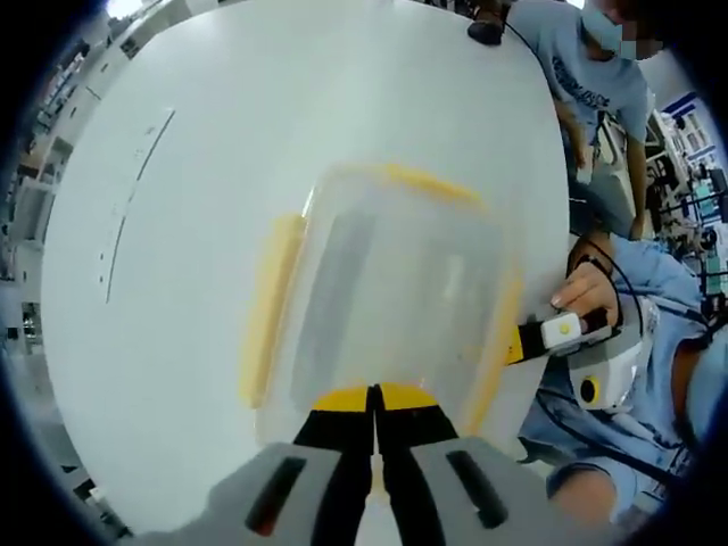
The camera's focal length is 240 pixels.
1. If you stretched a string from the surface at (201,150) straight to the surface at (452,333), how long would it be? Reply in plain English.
Straight-line distance, the surface at (201,150) to the surface at (452,333): 334 mm.
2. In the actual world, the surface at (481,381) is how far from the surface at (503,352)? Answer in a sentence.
The surface at (481,381) and the surface at (503,352) sit about 37 mm from each other.
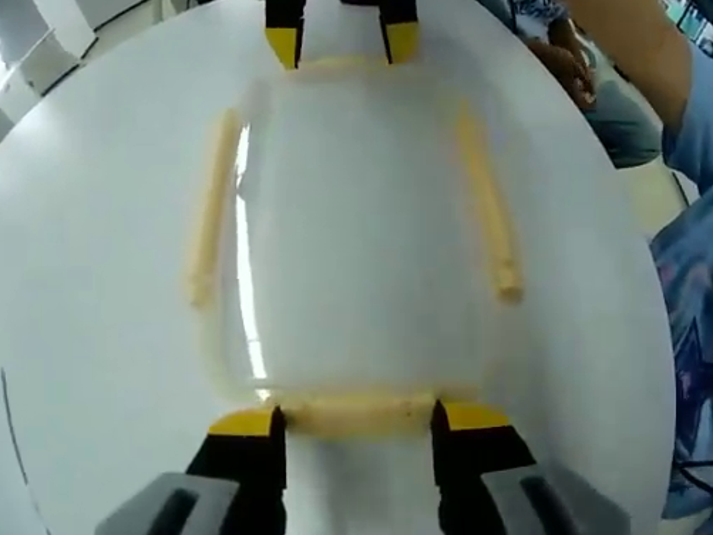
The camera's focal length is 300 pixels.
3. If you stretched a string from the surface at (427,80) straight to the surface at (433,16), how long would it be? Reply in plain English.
Straight-line distance, the surface at (427,80) to the surface at (433,16): 126 mm.
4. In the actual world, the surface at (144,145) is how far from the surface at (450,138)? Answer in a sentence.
The surface at (144,145) and the surface at (450,138) sit about 211 mm from each other.
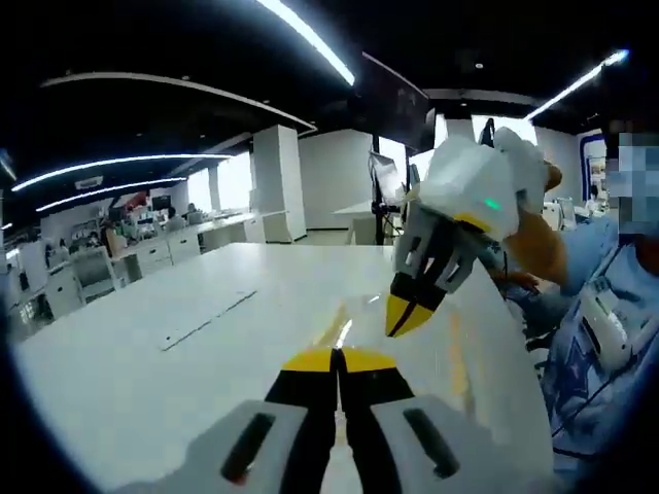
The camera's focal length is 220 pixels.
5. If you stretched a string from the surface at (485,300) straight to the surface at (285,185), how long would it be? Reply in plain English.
Straight-line distance, the surface at (485,300) to the surface at (285,185): 4396 mm.
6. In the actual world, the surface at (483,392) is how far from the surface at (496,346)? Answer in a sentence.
The surface at (483,392) and the surface at (496,346) sit about 95 mm from each other.
